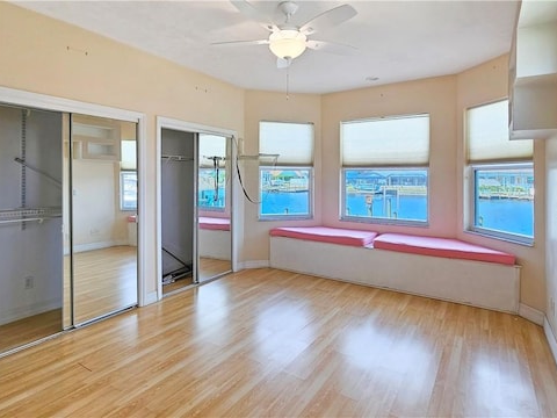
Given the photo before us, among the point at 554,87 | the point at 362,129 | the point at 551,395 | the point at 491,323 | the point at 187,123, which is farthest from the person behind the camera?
the point at 362,129

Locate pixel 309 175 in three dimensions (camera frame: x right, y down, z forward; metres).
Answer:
(0.51, -0.54, 5.41)

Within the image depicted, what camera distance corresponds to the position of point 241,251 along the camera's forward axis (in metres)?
5.20

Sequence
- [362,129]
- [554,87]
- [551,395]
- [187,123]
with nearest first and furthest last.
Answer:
[551,395] < [554,87] < [187,123] < [362,129]

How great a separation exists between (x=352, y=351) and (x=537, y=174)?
8.13ft

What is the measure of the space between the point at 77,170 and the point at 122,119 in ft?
2.22

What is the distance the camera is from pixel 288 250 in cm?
511

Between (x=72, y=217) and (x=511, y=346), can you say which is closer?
(x=511, y=346)

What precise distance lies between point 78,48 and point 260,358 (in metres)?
3.14

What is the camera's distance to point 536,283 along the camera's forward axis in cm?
314

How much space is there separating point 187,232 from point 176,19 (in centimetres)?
257

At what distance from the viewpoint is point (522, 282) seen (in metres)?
3.28

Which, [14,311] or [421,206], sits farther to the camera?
[421,206]

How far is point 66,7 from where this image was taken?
277cm

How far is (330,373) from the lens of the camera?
2381 mm

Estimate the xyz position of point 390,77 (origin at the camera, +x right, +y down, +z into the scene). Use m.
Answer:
(1.49, -1.75, 4.34)

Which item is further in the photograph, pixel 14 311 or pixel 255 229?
pixel 255 229

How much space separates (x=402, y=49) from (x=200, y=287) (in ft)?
12.1

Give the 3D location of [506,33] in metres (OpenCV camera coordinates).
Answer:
(2.10, -1.61, 2.95)

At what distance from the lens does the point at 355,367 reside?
2446mm

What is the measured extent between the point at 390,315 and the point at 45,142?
3.84 metres

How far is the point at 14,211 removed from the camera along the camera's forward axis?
3.29m

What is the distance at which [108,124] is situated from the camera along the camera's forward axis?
3456mm
